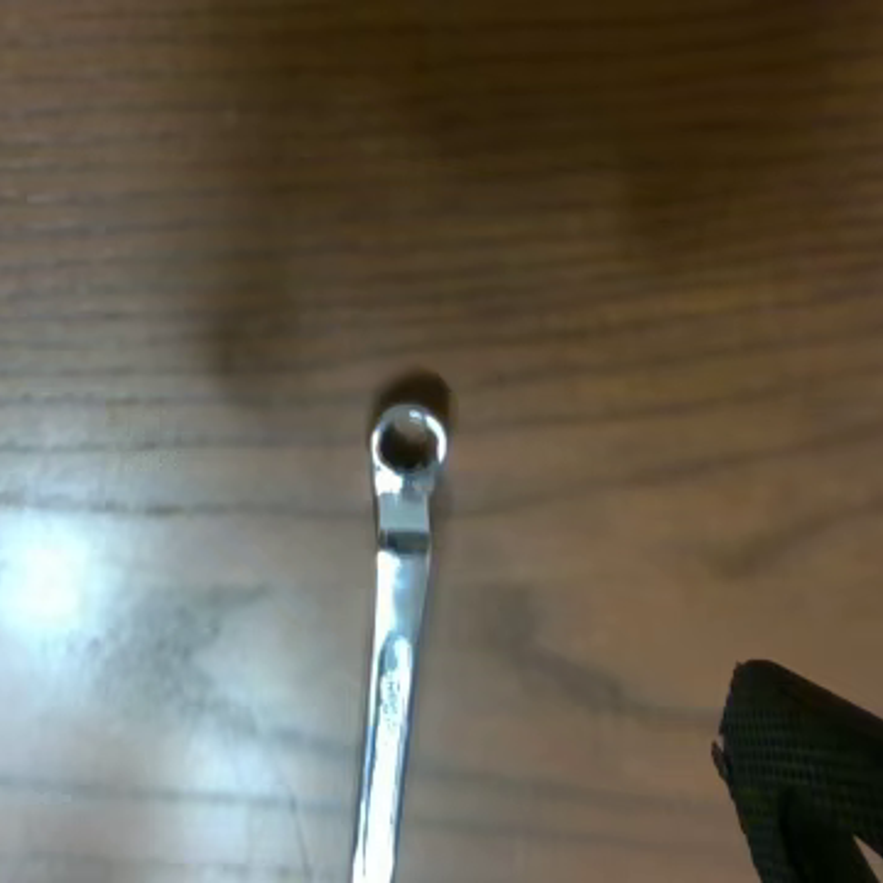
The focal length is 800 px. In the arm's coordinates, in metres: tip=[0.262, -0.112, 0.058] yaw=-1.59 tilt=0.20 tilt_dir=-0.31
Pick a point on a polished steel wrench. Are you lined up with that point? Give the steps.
Polished steel wrench: at (408, 442)
Where the gripper would land: (315, 523)
Offset right in the image ≈ 0.019 m
Offset up in the image ≈ 0.017 m
Image right, in the arm's axes = (cos(yaw), sin(yaw)) = (cos(-1.59), sin(-1.59)) = (-0.019, -1.000)
Image up, in the arm's axes = (-sin(yaw), cos(yaw)) = (1.000, -0.019)
Move = offset right × image right + offset up × image up = 0.019 × (-0.019, -1.000) + 0.017 × (1.000, -0.019) = (0.017, -0.019) m
Target = tip + move = (0.262, -0.112) + (0.017, -0.019) = (0.279, -0.131) m
Distance to move = √(0.017² + (-0.019)²) = 0.025 m
Lined up (within 0.02 m)? 0.025 ≥ 0.02, so no
